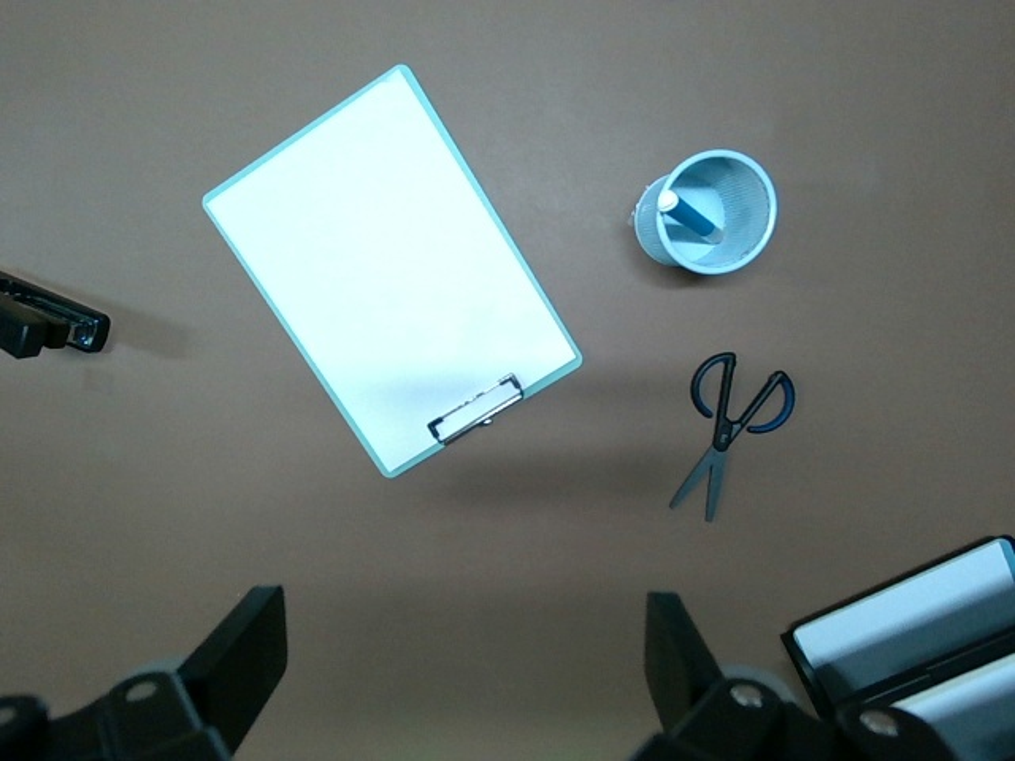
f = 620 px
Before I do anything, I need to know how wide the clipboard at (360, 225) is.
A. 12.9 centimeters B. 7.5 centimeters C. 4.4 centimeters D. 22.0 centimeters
D

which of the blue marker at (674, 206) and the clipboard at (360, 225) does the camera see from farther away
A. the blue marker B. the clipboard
B

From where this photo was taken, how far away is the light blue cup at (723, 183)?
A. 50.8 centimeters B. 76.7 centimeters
A

